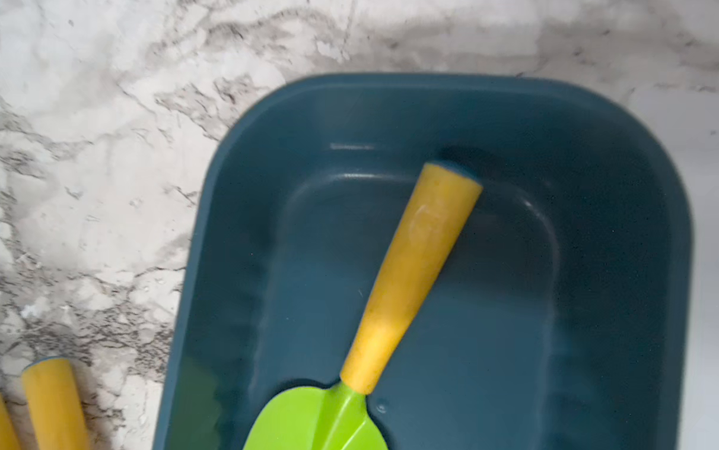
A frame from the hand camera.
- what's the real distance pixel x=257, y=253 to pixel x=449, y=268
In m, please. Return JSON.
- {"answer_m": 0.09}
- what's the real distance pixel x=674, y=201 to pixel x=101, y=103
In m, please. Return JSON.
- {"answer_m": 0.29}
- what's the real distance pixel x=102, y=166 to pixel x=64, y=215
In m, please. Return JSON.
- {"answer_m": 0.04}
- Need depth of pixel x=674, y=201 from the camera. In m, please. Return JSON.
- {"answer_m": 0.14}
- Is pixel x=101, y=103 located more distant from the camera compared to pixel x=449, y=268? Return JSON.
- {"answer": true}
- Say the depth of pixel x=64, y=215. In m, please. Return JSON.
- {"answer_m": 0.23}
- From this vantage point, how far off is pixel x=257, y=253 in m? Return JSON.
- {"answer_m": 0.19}
